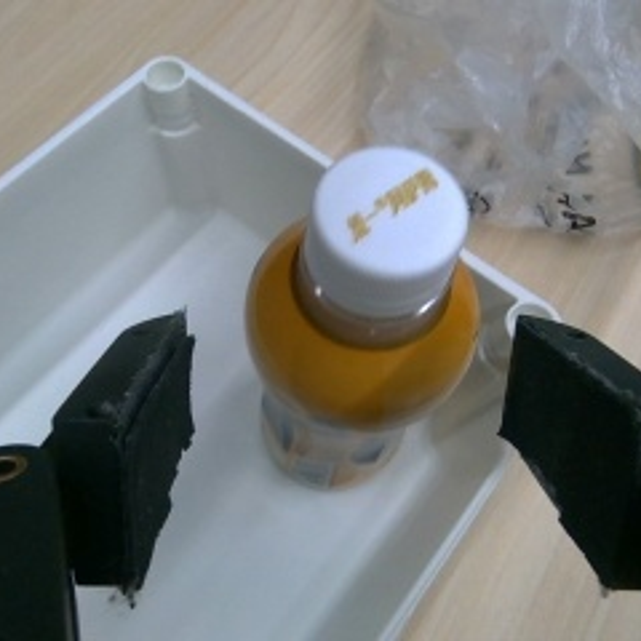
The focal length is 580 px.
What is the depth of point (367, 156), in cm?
11.5
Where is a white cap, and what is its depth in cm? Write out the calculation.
Location: (388, 228)
Opposite edges: (366, 316), (406, 150)
Apparent size = sqrt((406 - 366)^2 + (316 - 150)^2) = 171 px
Physical size ≈ 3.4 cm
Depth = focal length * physical size / apparent size = 580 * 3.4 / 171 = 11.5 cm
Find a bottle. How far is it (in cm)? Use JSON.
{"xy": [364, 308], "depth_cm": 11.5}
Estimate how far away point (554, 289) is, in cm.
28.8
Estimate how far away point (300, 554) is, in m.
0.239
